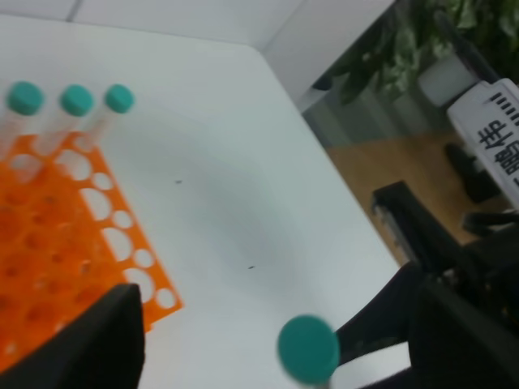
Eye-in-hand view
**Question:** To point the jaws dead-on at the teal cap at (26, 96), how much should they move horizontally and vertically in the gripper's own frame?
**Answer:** Move the gripper 148 mm left and 13 mm up.

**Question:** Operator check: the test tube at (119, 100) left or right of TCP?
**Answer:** The test tube at (119, 100)? left.

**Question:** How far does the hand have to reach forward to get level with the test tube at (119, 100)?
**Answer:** Around 260 mm to go.

